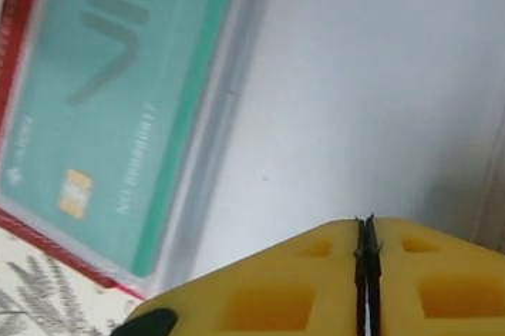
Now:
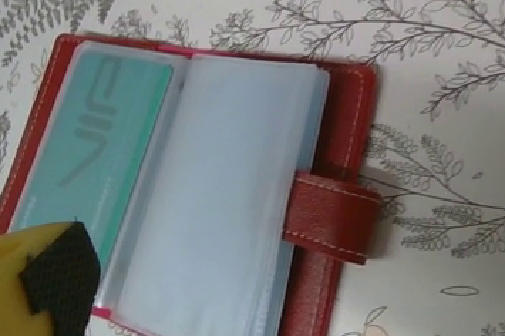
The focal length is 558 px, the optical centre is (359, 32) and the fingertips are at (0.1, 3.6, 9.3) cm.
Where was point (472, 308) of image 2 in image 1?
out of view
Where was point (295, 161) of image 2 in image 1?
out of view
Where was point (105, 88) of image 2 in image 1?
out of view
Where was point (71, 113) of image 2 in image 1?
out of view
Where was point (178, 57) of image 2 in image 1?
out of view
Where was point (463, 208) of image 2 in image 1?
out of view
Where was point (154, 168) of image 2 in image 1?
[225, 102]
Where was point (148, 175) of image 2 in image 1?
[216, 113]
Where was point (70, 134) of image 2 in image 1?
[76, 21]
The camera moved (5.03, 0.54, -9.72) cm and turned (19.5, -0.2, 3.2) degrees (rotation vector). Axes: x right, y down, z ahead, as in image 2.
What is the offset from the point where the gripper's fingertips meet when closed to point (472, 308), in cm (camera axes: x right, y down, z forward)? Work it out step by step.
Match in image 1: out of view, so can't triangulate
Depth ~ 15.6 cm
Right of the camera = (x - centre x) * depth / focal length = (472 - 359) * 15.6 / 558 = 3.2 cm
Down from the camera = (y - centre y) * depth / focal length = (308 - 32) * 15.6 / 558 = 7.7 cm
From the fingertips = (right, down, depth) - fingertips = (3.2, 7.7, 15.6) - (0.1, 3.6, 9.3) = (3.1, 4.1, 6.3) cm
Would closing now pinch that exact spot? no
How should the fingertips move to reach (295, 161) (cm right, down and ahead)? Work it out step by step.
Match in image 1: out of view, so can't triangulate
Depth ~ 17.7 cm
Right of the camera = (x - centre x) * depth / focal length = (295 - 359) * 17.7 / 558 = -2.0 cm
Down from the camera = (y - centre y) * depth / focal length = (161 - 32) * 17.7 / 558 = 4.1 cm
From the fingertips = (right, down, depth) - fingertips = (-2.0, 4.1, 17.7) - (0.1, 3.6, 9.3) = (-2.1, 0.5, 8.4) cm
Would closing now pinch that exact spot? no
